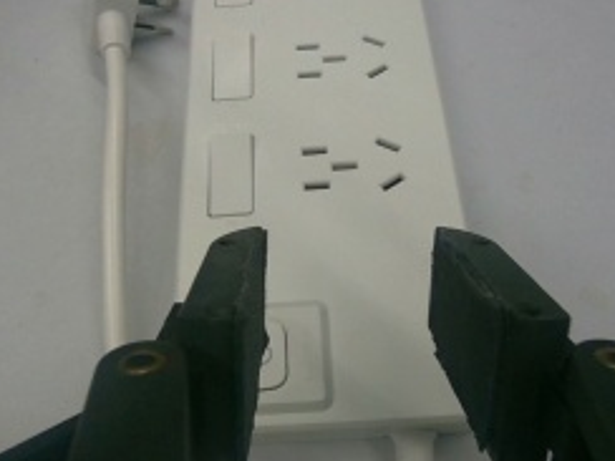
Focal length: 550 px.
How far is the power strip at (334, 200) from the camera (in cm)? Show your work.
Real size ≈ 8.3 cm
Opposite edges: (181, 203), (458, 199)
Size in pixels = √((458 - 181)² + (203 - 199)²) = 277 px
Distance = focal length · real size / size in pixels = 550 · 8.3 / 277 = 16.5 cm
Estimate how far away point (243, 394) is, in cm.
7.5
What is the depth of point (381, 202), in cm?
16.3
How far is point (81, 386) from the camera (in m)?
0.167
